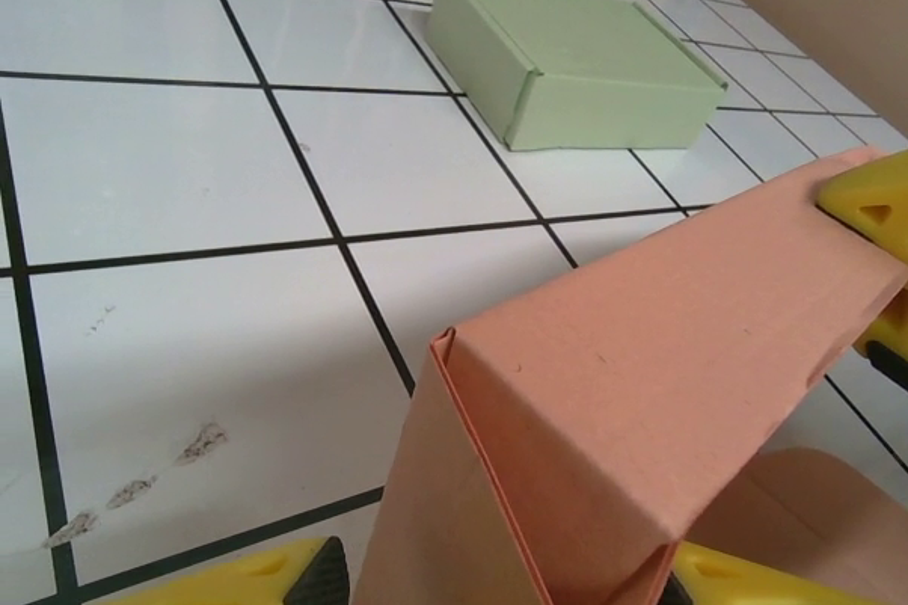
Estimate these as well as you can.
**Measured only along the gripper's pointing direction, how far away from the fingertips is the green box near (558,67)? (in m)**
Around 0.253 m to go.

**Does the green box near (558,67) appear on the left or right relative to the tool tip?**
That's right.

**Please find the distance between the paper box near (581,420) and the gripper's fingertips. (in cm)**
approx 3.6 cm

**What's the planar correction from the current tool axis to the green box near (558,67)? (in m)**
It's 0.036 m to the right and 0.067 m up.

